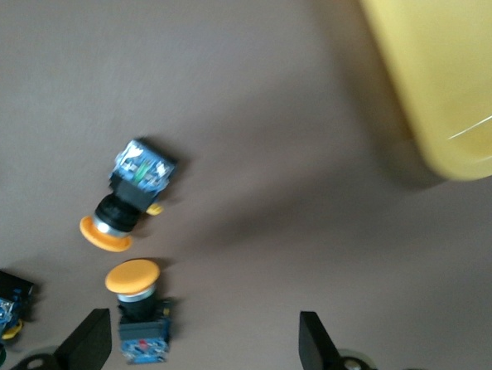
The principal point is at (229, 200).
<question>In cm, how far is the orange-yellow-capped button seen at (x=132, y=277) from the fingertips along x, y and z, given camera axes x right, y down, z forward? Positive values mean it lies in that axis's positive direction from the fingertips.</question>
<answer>-6.2, -0.2, 7.7</answer>
